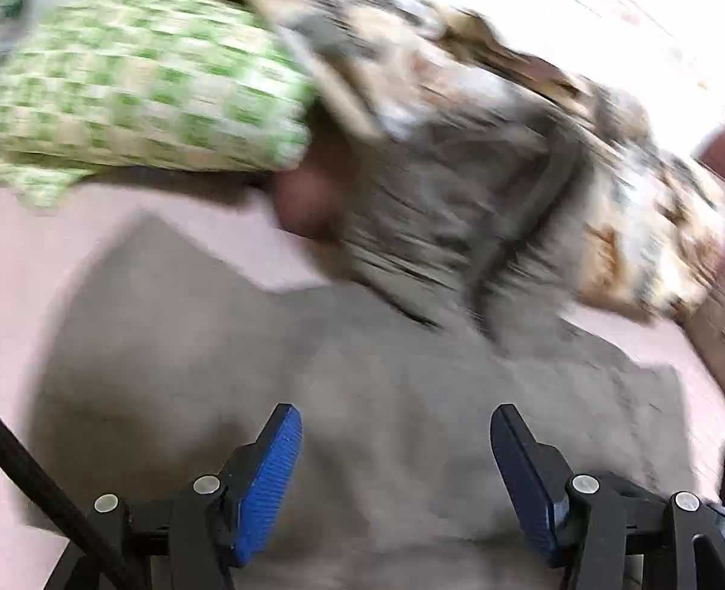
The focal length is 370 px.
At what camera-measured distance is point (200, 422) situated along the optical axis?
194mm

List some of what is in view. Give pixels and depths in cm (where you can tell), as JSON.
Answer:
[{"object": "jacket", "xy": [400, 382], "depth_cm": 28.8}, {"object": "leaf-print blanket", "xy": [520, 94]}]

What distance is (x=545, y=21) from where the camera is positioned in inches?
20.66

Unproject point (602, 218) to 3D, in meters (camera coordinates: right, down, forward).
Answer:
(0.363, -0.122, 0.471)

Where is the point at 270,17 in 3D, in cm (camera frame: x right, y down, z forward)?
(-10.8, -30.2, 31.2)

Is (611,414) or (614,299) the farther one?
(614,299)

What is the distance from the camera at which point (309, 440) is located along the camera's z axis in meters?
0.227

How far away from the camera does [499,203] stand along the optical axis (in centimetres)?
39.4

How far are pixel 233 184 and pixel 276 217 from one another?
0.083m

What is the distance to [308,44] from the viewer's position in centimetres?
32.5

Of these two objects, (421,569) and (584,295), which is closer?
(421,569)

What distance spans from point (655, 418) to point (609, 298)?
0.277 meters

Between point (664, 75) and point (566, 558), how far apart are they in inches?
40.21

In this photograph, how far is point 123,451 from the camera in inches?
6.34

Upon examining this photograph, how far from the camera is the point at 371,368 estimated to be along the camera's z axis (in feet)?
0.957

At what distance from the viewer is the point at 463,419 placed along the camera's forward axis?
27.6 centimetres

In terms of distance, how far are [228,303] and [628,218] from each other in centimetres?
57.7

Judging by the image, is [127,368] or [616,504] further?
[127,368]
